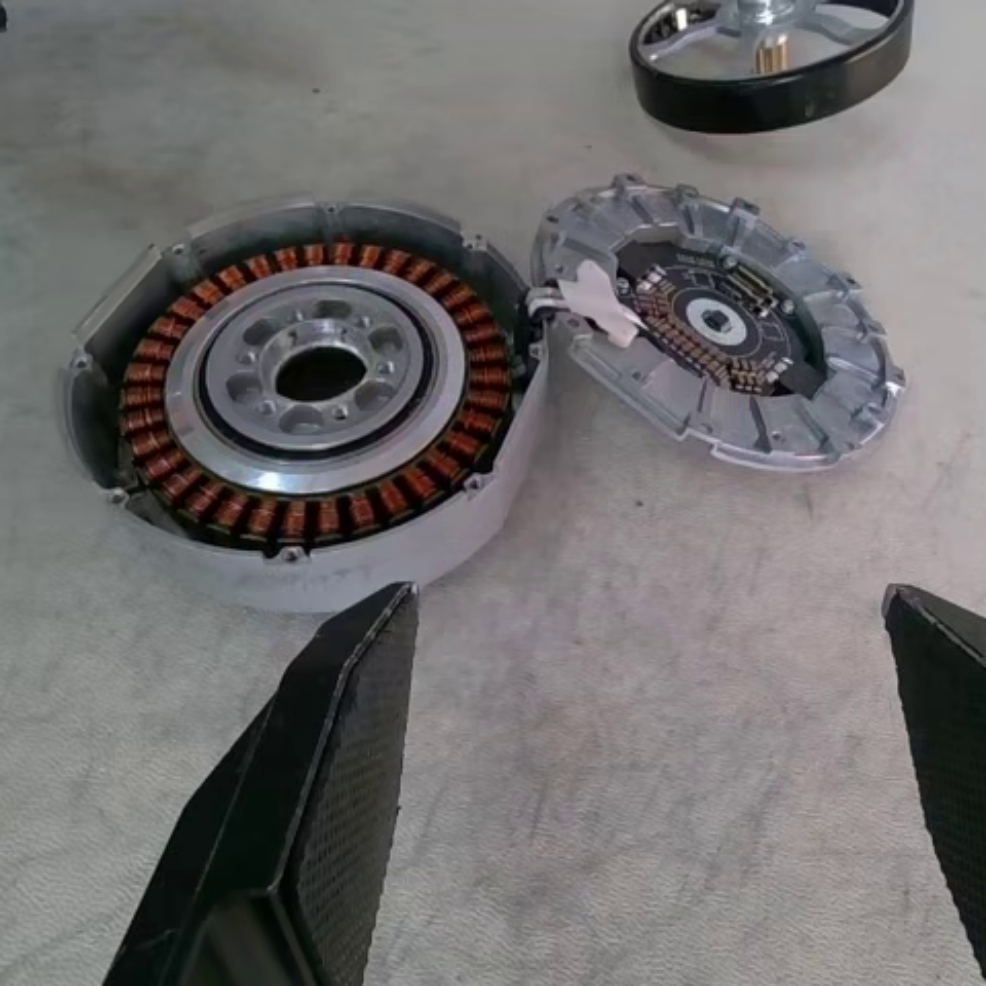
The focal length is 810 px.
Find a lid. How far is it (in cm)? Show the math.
Pixel: (746, 348)
Edge pixels: (558, 206), (873, 440)
Size in pixels = √((873 − 558)² + (440 − 206)²) = 392 px
Physical size ≈ 8.9 cm
Depth = focal length × physical size ÷ size in pixels = 810 × 8.9 ÷ 392 = 18.4 cm
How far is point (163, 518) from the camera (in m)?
0.15
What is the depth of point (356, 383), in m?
0.17
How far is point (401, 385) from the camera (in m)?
0.16
